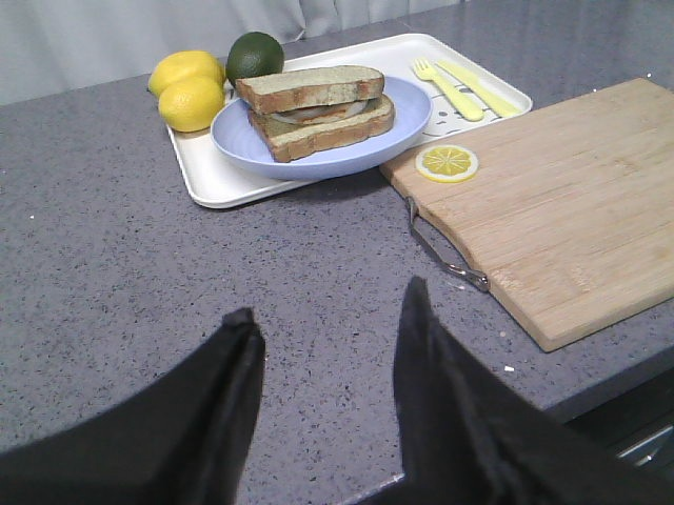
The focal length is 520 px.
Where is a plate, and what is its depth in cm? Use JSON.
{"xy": [242, 146], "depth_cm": 53.7}
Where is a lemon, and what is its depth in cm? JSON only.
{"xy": [185, 63], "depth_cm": 59.0}
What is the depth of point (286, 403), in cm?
32.3
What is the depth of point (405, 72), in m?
0.663
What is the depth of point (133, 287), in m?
0.409
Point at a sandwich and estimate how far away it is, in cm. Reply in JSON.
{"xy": [308, 110], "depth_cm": 51.5}
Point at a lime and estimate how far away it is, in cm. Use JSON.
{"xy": [256, 53], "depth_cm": 60.4}
